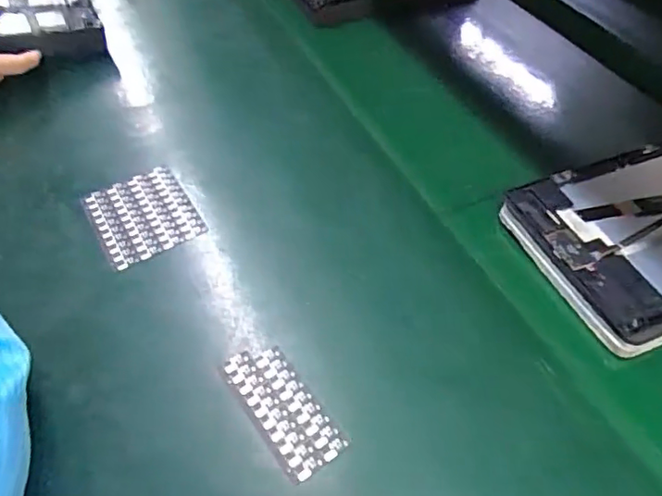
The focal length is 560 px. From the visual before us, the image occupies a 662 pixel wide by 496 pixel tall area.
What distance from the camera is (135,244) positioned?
46.4 cm

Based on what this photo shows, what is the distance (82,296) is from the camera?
440mm

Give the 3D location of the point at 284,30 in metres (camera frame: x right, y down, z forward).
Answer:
(-0.057, -0.266, 0.688)

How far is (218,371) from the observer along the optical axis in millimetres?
392

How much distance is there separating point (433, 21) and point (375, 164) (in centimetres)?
26.9

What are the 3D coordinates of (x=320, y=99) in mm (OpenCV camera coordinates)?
(-11, -154, 584)

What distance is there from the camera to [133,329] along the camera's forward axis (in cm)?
41.1

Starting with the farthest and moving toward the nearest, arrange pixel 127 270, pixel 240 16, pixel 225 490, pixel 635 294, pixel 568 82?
1. pixel 240 16
2. pixel 568 82
3. pixel 127 270
4. pixel 635 294
5. pixel 225 490

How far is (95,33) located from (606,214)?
553mm

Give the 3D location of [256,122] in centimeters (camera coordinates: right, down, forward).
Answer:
(-7.8, -13.1, 58.8)

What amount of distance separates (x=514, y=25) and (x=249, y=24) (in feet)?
1.058

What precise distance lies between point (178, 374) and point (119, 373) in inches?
1.60

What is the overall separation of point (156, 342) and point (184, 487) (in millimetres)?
105

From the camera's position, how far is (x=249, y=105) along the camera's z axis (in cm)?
61.1

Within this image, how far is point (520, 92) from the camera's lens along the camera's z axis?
0.636m

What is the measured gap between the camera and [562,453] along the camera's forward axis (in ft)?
1.160

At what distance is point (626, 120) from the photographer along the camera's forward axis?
1.948 feet

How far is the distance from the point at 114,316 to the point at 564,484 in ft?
1.070

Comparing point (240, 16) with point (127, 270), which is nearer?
point (127, 270)

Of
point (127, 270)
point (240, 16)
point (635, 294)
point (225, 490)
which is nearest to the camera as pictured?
point (225, 490)

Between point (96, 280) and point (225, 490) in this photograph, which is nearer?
point (225, 490)

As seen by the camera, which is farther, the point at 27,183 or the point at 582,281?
the point at 27,183

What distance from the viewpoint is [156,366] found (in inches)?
15.45
